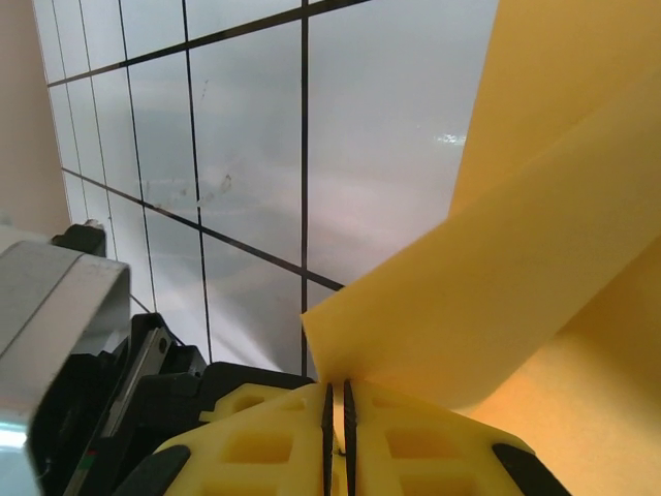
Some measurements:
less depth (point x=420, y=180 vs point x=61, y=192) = point x=420, y=180
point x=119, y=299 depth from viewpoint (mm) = 109
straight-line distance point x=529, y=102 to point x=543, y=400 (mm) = 76
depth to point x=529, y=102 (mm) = 96
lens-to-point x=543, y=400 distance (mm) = 106
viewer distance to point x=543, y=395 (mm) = 106
